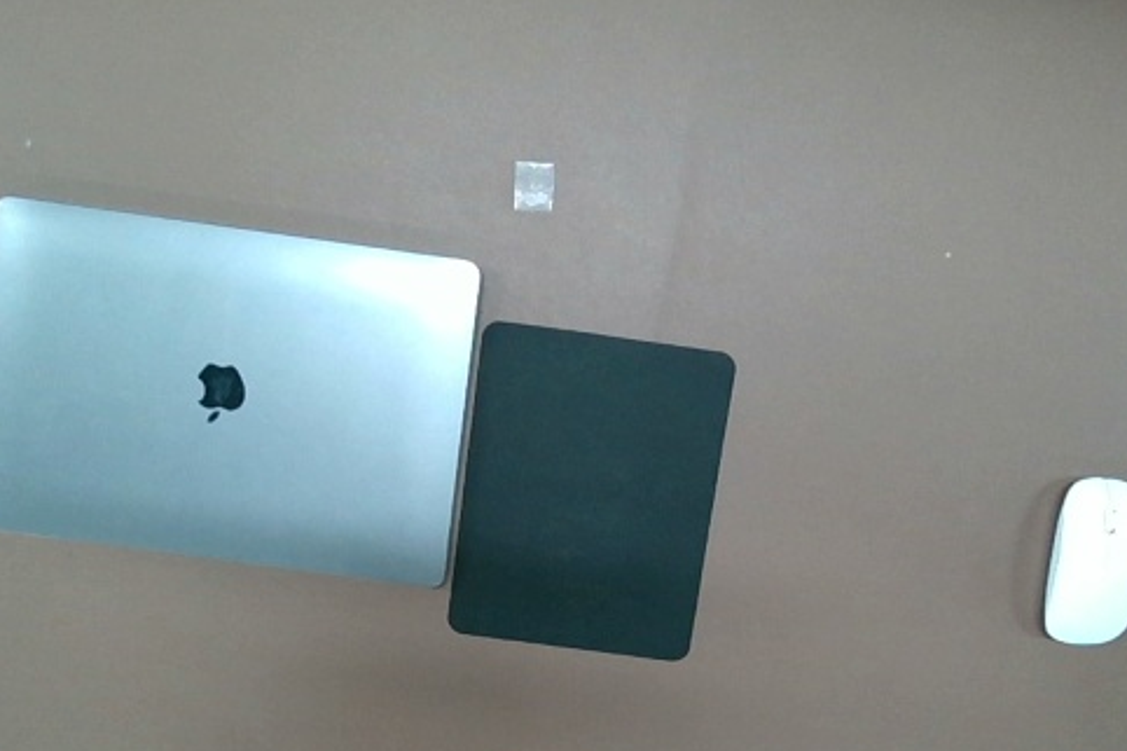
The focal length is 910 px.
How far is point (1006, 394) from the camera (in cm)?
58.3
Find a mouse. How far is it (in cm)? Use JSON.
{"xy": [1097, 574], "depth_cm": 58.2}
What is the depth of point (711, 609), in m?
0.605
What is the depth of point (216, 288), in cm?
56.4
